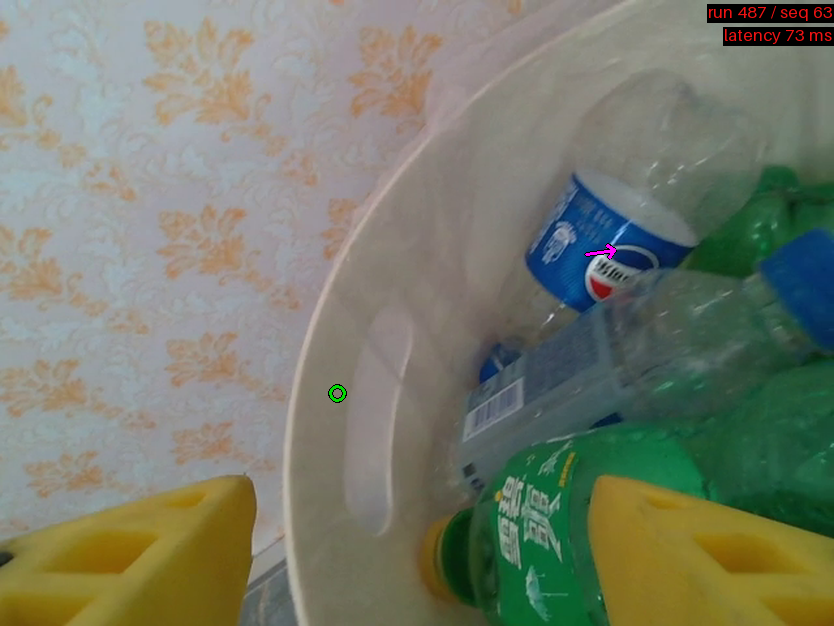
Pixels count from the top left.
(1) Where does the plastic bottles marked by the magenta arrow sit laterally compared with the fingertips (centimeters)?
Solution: right 7.3 centimeters
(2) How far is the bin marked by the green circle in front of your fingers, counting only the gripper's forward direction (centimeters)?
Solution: 7.8 centimeters
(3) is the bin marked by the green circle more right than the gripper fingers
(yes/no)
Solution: no
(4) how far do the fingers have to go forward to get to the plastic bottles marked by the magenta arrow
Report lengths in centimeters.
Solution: 11.6 centimeters
